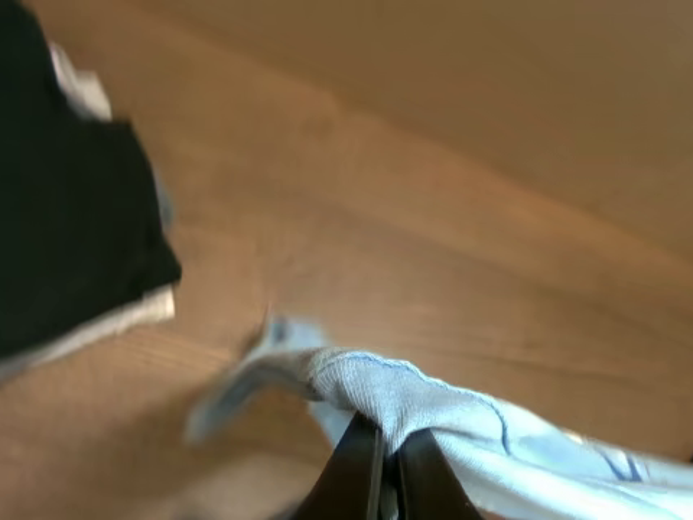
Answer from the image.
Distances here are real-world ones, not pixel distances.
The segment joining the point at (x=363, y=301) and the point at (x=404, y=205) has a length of 148 millimeters.
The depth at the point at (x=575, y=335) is 615 millimeters.
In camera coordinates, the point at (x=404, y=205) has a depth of 611 millimeters.
